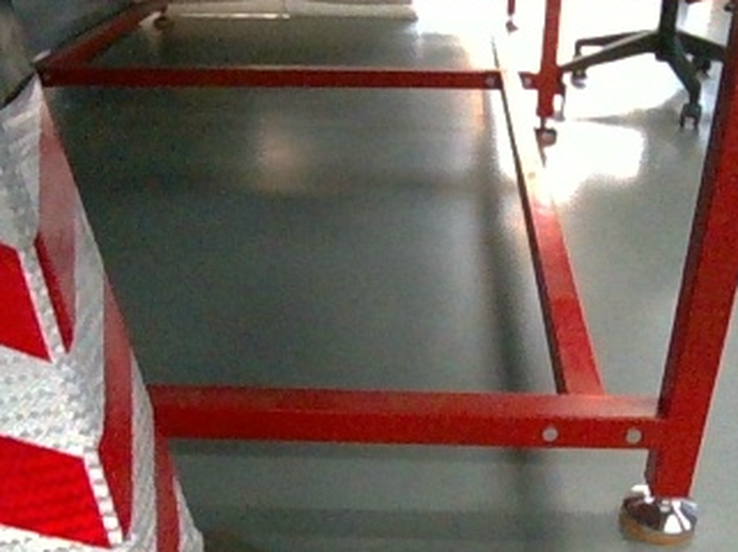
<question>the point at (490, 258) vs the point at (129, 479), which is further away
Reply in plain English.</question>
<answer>Ranking the point at (490, 258) and the point at (129, 479) by depth, the farther comes out as the point at (490, 258).</answer>
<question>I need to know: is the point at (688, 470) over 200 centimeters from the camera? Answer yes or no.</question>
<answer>no</answer>
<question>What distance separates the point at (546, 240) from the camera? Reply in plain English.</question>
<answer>The distance from the camera to the point at (546, 240) comes out to 127.6 centimeters.</answer>
